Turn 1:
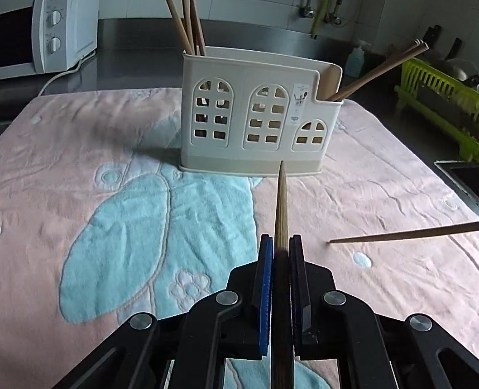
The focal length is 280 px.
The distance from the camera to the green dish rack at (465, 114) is 51.3 cm.
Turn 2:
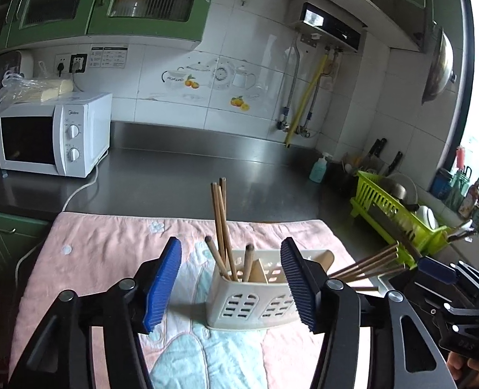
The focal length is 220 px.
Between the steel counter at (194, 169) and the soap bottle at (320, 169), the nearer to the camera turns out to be the steel counter.
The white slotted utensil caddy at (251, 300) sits 27.2 cm from the camera.
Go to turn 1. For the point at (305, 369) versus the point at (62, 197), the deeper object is the point at (62, 197).
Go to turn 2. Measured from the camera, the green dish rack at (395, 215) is 63.6 cm away.
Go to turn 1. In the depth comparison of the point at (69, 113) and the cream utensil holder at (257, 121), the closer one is the cream utensil holder at (257, 121).
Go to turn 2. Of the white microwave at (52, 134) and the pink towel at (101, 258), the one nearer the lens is the pink towel.
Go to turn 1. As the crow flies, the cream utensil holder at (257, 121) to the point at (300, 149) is 7.1 cm.
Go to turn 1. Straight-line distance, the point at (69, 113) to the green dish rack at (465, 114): 88.8 cm.
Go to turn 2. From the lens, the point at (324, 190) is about 101.0 cm away.
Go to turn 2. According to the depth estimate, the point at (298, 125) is 109.0 cm from the camera.
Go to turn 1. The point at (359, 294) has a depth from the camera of 23.1 cm.
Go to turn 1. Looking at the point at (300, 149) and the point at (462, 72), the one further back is the point at (462, 72).
